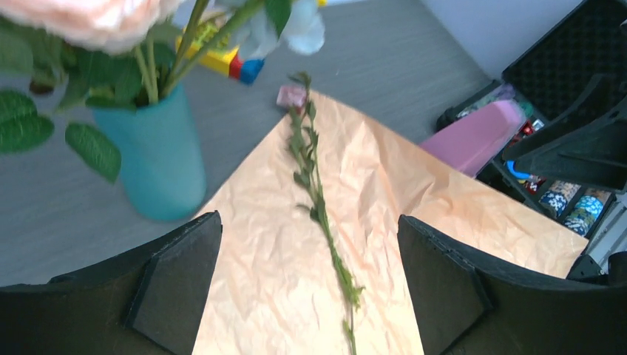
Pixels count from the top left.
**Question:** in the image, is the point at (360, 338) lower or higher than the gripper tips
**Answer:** lower

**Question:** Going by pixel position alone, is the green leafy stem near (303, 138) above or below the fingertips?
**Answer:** above

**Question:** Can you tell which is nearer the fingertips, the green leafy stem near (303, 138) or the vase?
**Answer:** vase

